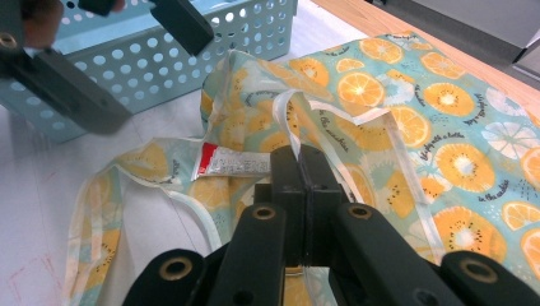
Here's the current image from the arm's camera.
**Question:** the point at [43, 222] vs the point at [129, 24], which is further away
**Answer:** point at [129, 24]

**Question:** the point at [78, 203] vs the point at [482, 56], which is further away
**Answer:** point at [482, 56]

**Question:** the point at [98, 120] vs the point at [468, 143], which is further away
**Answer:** point at [468, 143]

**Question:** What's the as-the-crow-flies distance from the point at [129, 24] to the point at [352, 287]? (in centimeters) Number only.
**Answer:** 43.3

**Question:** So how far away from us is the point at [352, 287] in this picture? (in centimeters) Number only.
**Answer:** 6.8

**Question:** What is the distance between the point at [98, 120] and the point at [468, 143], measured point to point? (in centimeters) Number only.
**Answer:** 28.1

